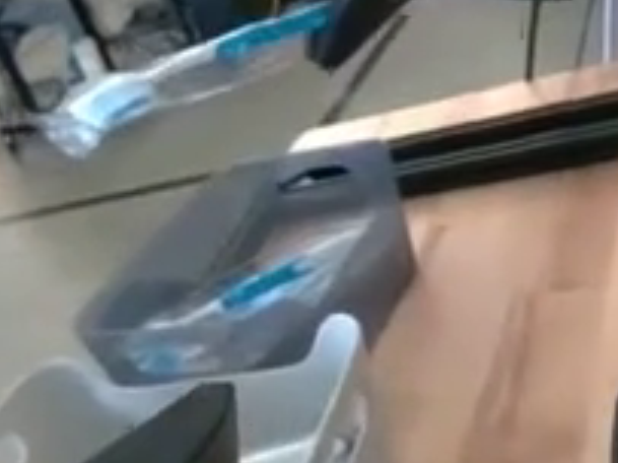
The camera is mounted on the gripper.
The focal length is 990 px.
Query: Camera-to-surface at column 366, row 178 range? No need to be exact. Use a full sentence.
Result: Seen from the camera, the surface at column 366, row 178 lies at a depth of 62 cm.
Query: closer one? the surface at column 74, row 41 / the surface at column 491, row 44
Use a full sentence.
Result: Looking at the surface at column 74, row 41 and the surface at column 491, row 44, the camera sits closer to the surface at column 491, row 44.
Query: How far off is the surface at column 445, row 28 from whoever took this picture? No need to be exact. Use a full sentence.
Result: The estimated depth of the surface at column 445, row 28 from the camera is 388 cm.
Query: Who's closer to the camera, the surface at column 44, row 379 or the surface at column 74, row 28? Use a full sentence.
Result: Looking at the surface at column 44, row 379 and the surface at column 74, row 28, the camera sits closer to the surface at column 44, row 379.
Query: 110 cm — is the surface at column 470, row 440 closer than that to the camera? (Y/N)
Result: Y
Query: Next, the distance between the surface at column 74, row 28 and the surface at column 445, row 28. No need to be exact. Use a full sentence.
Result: The surface at column 74, row 28 and the surface at column 445, row 28 sit about 162 cm from each other.
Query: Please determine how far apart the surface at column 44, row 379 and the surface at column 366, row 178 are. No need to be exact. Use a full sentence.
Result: A straight line from the surface at column 44, row 379 to the surface at column 366, row 178 would be 23 cm long.
